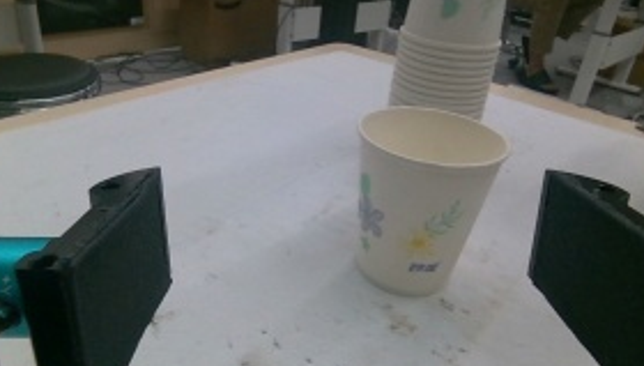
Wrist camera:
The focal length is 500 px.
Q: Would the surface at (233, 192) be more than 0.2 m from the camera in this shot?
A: Yes.
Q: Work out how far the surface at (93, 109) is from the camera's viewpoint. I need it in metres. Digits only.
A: 0.44
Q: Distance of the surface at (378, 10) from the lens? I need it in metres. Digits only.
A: 2.36
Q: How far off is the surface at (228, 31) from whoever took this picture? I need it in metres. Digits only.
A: 2.59
